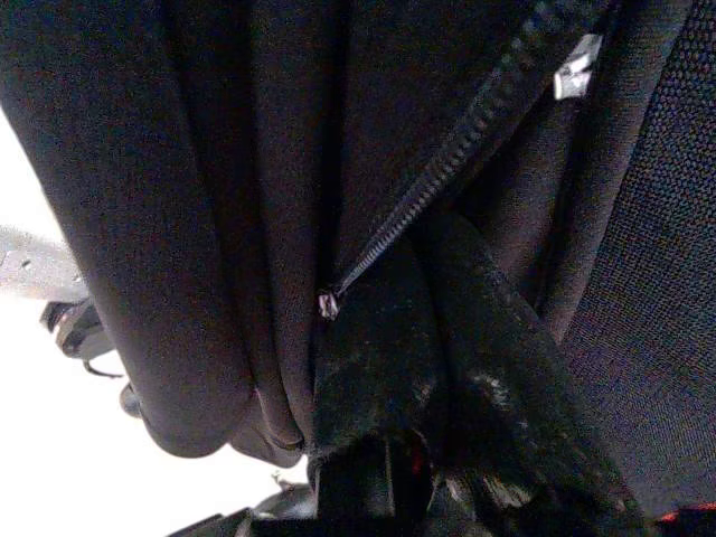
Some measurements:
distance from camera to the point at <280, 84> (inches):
3
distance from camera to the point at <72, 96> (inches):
3
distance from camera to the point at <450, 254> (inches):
3
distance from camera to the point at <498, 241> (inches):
3
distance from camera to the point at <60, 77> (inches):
3
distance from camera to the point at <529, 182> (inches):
3
